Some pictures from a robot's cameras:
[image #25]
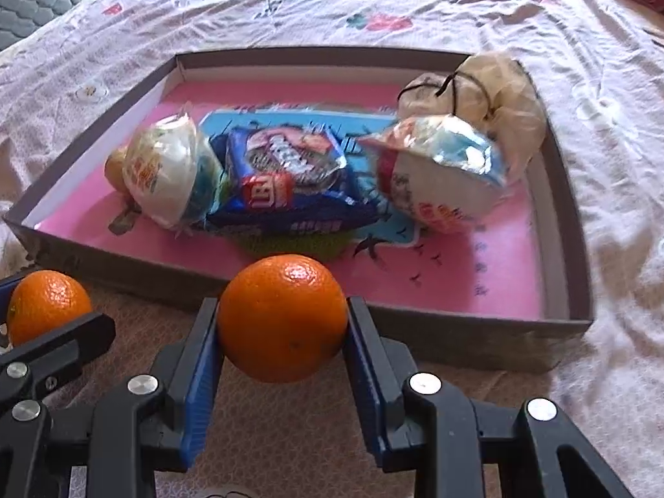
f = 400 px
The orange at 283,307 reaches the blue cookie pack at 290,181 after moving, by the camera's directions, 0.1 in to the right, 1.4 in up and 2.4 in forward.
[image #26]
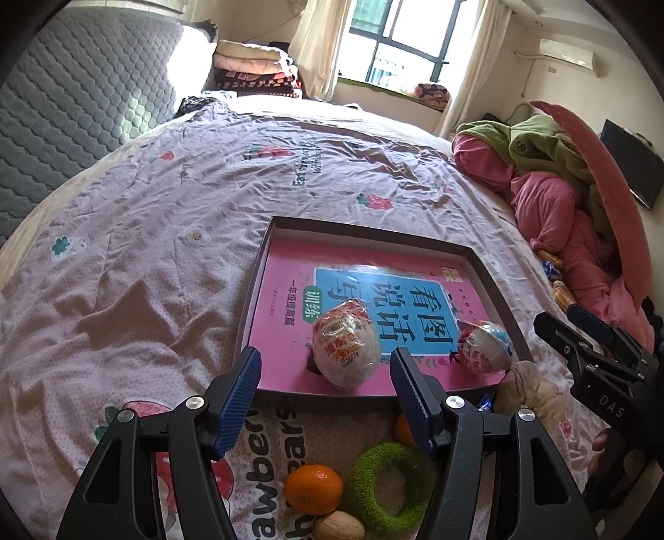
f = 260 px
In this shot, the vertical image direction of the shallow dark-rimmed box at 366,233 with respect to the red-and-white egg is up.
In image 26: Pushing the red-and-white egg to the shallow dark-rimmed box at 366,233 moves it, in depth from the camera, farther
